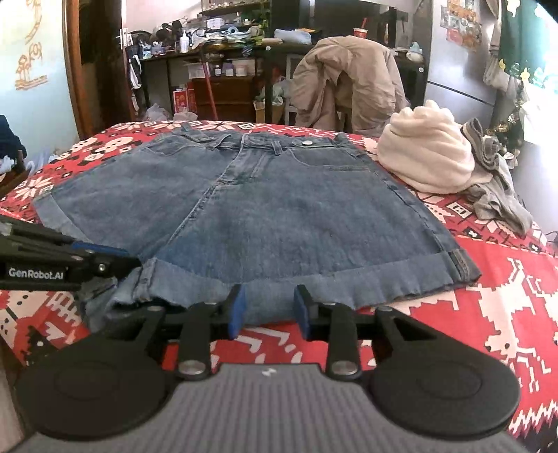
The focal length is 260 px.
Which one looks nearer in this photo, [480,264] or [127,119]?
[480,264]

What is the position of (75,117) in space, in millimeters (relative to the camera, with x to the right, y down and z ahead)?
(-1381, -801, 1340)

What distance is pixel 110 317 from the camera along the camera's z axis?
0.140 m

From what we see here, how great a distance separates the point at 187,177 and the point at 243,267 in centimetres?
16.3

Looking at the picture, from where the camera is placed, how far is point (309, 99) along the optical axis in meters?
1.054

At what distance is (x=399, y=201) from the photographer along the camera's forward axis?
0.877 ft

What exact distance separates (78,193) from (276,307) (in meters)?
0.307

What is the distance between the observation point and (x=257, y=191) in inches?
10.93

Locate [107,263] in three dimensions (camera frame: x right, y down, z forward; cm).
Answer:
(-11.2, 2.4, 15.6)

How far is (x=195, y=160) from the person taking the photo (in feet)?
1.132

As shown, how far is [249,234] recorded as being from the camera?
0.739 feet

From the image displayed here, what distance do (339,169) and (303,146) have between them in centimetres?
9.3

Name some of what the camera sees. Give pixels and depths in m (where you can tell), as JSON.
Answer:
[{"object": "beige jacket", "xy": [345, 80], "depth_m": 0.946}, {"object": "cream garment", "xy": [425, 156], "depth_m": 0.292}, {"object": "grey garment", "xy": [498, 194]}, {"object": "red patterned cloth", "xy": [488, 307]}]

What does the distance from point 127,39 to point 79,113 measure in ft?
2.414

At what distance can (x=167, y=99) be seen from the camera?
84.23 inches

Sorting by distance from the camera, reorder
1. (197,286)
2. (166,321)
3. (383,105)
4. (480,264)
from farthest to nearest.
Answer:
1. (383,105)
2. (480,264)
3. (197,286)
4. (166,321)

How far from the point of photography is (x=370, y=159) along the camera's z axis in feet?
1.173

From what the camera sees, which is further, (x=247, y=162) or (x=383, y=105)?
(x=383, y=105)
